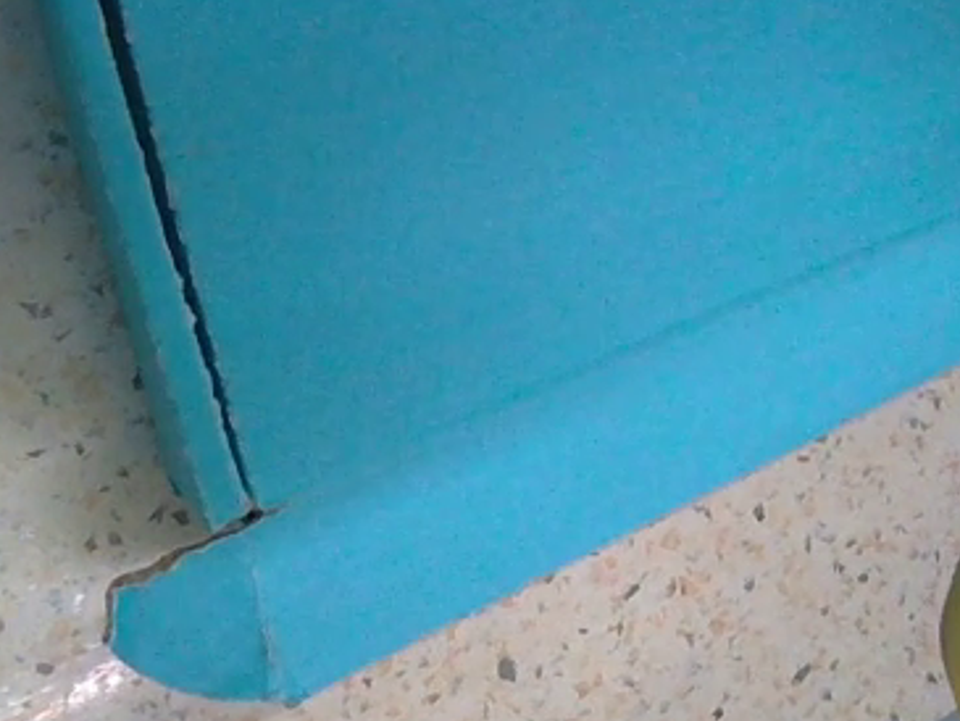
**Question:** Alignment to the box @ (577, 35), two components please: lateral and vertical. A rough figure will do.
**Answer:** Right 2 centimeters, up 3 centimeters

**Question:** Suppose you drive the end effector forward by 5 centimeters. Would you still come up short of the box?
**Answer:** Yes

